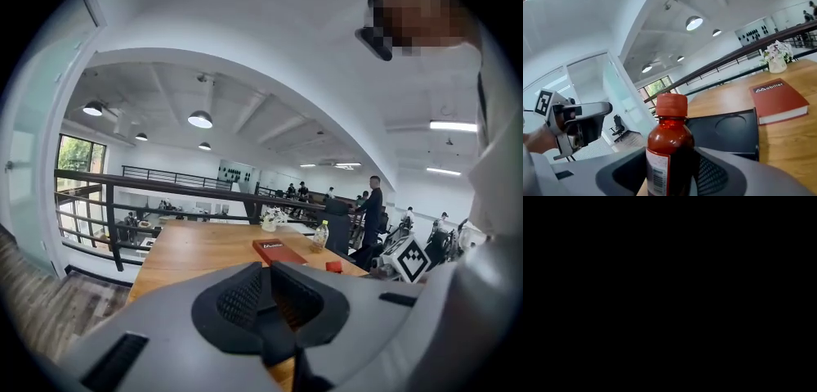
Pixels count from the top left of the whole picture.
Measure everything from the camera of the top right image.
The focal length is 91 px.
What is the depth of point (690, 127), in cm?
31.5
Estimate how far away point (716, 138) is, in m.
0.208
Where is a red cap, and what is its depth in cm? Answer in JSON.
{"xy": [672, 104], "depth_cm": 8.4}
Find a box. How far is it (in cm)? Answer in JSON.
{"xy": [726, 131], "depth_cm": 20.7}
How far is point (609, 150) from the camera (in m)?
1.307
